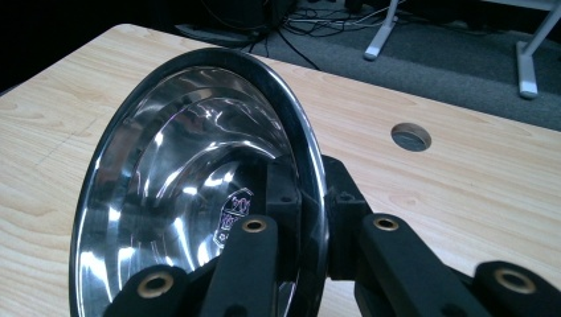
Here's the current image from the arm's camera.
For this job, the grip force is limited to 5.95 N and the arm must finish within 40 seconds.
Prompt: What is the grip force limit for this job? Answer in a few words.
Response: 5.95 N

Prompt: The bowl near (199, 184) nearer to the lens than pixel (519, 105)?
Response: yes

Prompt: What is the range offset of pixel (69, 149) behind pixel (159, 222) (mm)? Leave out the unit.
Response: 185

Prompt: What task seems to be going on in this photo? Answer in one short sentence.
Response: A black gripper is holding a shiny metal bowl by its rim at a table.

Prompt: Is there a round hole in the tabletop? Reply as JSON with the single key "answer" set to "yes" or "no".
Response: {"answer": "yes"}

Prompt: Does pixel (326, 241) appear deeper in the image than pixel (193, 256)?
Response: no

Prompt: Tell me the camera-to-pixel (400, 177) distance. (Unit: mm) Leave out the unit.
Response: 325

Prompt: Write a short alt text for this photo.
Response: Gripper holding a shiny metal bowl

